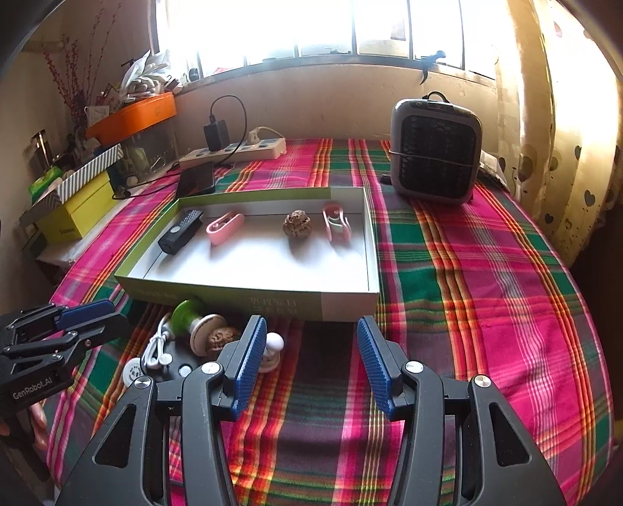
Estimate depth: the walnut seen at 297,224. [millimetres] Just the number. 230
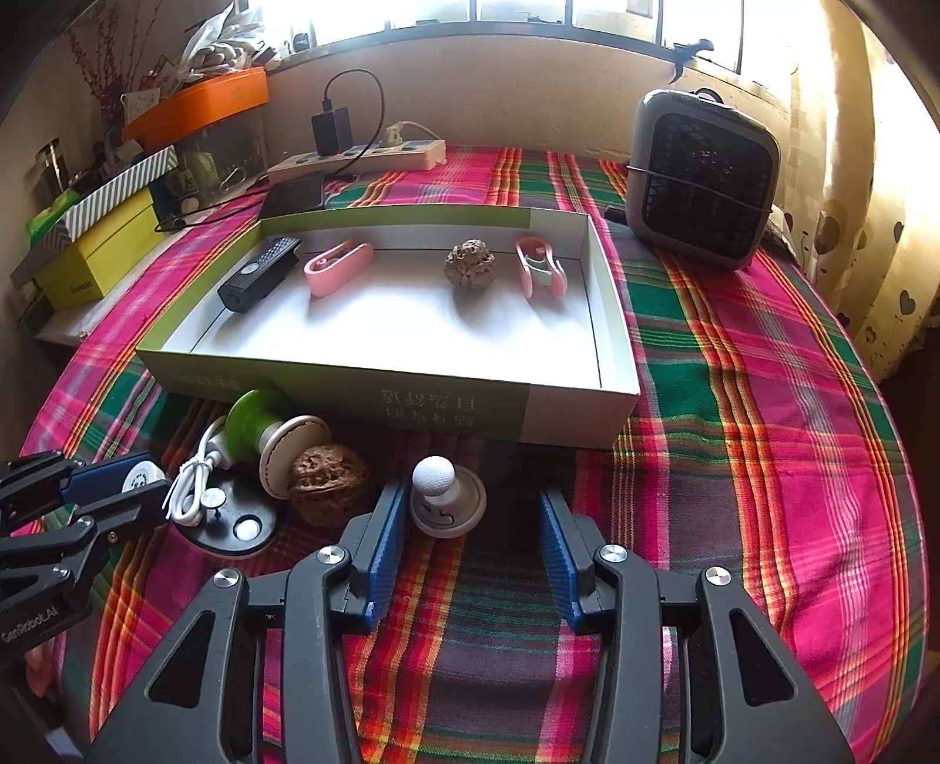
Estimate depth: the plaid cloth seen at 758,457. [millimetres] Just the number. 129
